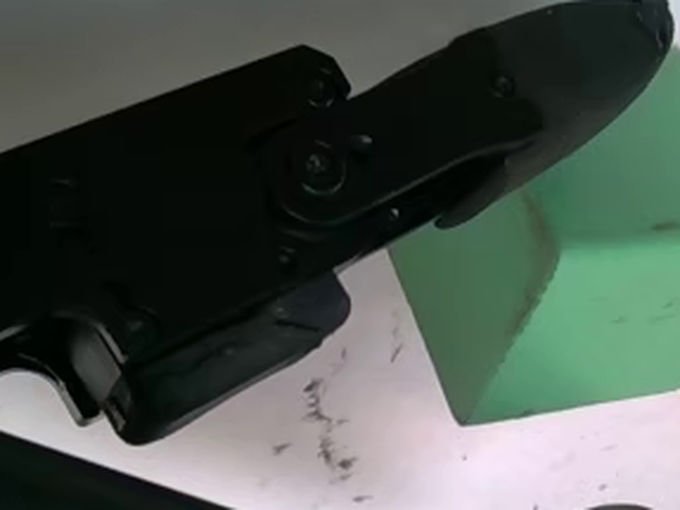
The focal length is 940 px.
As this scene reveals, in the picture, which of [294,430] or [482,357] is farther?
[294,430]

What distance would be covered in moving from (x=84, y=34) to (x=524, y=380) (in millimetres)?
84

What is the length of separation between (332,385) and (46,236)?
0.499 ft

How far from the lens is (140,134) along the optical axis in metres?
0.085

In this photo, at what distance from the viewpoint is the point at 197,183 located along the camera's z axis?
3.36 inches

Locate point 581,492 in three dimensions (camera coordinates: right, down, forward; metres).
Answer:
(0.088, 0.086, 0.327)

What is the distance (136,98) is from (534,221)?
62 millimetres

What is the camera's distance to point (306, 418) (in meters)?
0.234

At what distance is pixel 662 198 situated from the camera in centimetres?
13.7

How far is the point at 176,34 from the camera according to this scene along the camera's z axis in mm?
138

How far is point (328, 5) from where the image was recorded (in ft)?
0.464

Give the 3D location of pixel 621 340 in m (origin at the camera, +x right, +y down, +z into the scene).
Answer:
(0.046, 0.014, 0.149)

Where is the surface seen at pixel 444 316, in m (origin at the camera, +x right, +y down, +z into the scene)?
(0.018, 0.011, 0.158)

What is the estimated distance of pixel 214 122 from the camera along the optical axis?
8.8 cm

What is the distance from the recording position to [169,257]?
0.270 feet

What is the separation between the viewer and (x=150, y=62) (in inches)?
5.55

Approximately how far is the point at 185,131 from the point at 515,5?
0.082 metres

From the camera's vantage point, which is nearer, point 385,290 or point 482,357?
point 482,357

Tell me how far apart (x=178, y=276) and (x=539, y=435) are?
0.715 ft

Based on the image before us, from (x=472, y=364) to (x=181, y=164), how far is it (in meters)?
0.080
